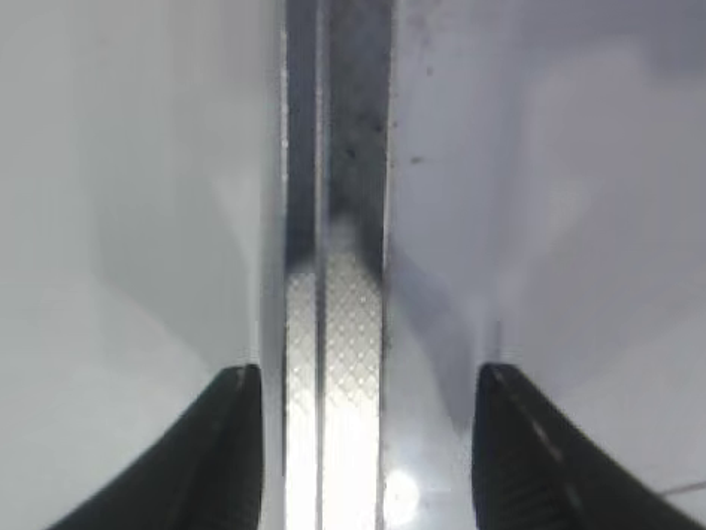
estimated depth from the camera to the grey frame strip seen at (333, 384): 12.5 centimeters.
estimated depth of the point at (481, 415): 11.2 centimeters.
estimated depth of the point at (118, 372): 12.3 centimeters.
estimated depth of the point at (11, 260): 11.5 centimeters.
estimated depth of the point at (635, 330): 12.6 centimeters.
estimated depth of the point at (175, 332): 12.2 centimeters.
